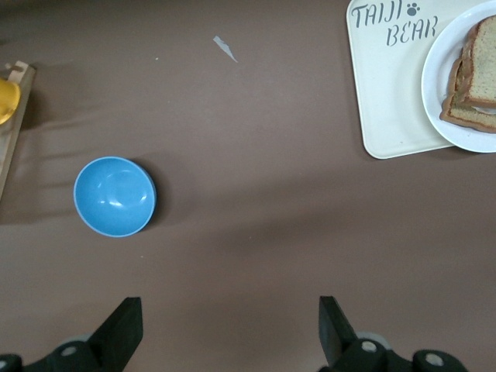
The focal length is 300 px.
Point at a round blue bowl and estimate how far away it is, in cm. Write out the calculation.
Pixel: (114, 190)
Endpoints: (115, 156), (115, 236)
Size in the image = 236 − 156 = 80 px
Real size ≈ 13.4 cm
Depth = focal length × real size / size in the image = 300 × 13.4 / 80 = 50.2 cm
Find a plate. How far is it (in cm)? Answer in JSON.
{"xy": [445, 50], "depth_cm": 47.1}
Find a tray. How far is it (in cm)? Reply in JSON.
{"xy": [391, 32], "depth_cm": 48.1}
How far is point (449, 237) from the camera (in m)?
0.529
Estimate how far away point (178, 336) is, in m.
0.580
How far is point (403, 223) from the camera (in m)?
0.529
